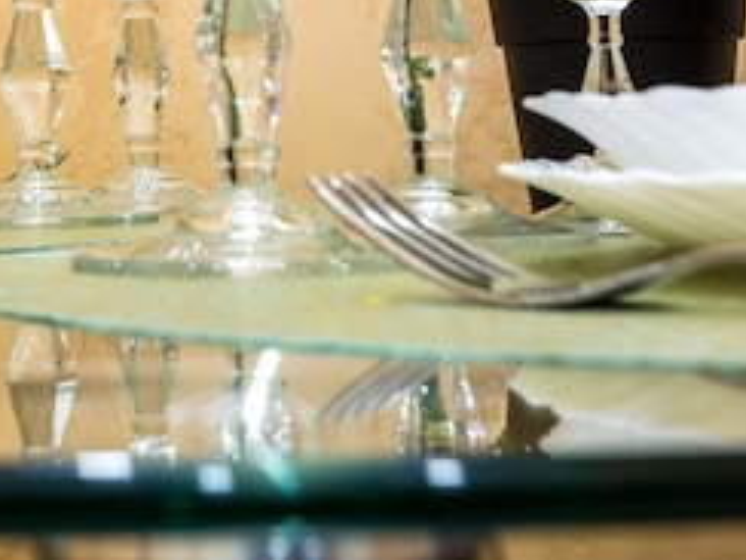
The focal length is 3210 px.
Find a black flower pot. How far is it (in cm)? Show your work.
Position in the image: (652, 47)
Edges: (509, 68), (744, 16)
Apparent span = sqrt((744 - 509)^2 + (68 - 16)^2) = 241 px
Real span ≈ 9.1 cm
Depth = focal length * real span / apparent span = 3210 * 9.1 / 241 = 121.2 cm
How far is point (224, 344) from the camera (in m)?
0.628
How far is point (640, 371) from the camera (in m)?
0.604
